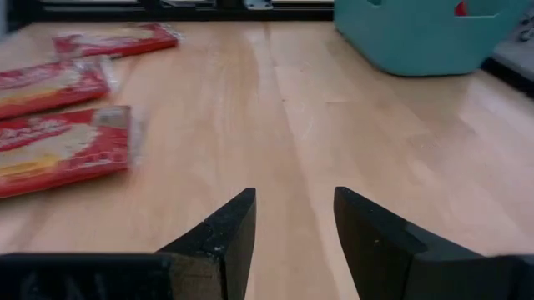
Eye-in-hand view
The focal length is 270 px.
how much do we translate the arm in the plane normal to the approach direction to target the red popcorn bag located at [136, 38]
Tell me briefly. Adjust 21.1 centimetres to the left and 7.3 centimetres up.
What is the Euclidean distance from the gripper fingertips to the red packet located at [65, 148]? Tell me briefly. Around 19.9 centimetres to the red packet located at [65, 148].
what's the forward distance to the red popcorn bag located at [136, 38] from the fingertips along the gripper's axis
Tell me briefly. Approximately 34.3 centimetres.
